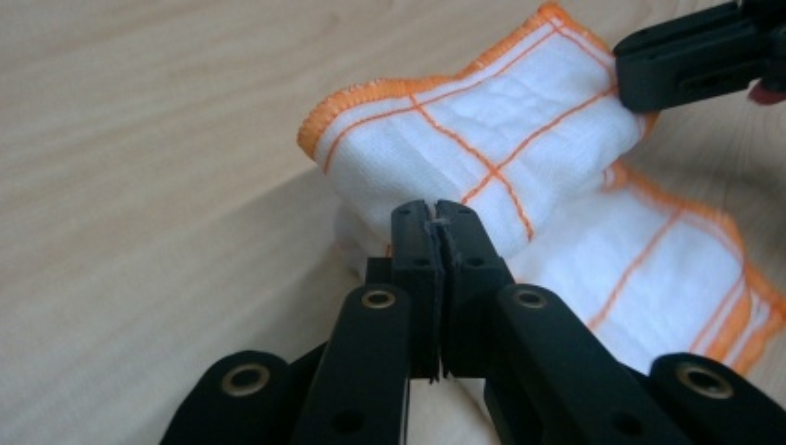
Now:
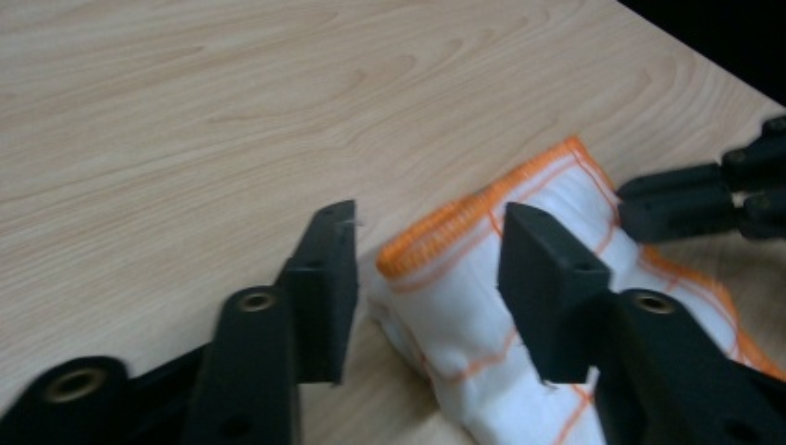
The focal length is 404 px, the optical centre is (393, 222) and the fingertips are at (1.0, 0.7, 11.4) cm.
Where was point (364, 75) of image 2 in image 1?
[337, 17]
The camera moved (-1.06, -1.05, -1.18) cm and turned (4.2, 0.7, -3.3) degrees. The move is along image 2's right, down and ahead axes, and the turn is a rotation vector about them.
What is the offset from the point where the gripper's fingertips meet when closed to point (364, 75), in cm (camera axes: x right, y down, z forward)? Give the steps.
Match in image 1: (337, 17)
Lens distortion: small
With the camera's turn undone = (337, 17) rotated by (-4.2, -0.7, 3.3) degrees = (345, 50)
Parallax in y = 50 - 75 = -25 px
Pixels from centre = 50 - 222 = -172 px
Depth = (focal length × move down - pixels from centre × move ahead) / parallax = (404 × (-1.05) - (-172) × (-1.18)) / (-25) = (-424.2 - 202.96) / (-25) = -627.16 / (-25) = 25.1 cm
Right of the camera = (x - centre x) × depth / focal length = (364 - 393) × 25.1 / 404 = -1.8 cm
Down from the camera = (y - centre y) × depth / focal length = (75 - 222) × 25.1 / 404 = -9.1 cm
Offset = (right, down, depth) - fingertips = (-1.8, -9.1, 25.1) - (1.0, 0.7, 11.4) = (-2.8, -9.8, 13.7) cm
Between the fingers? no
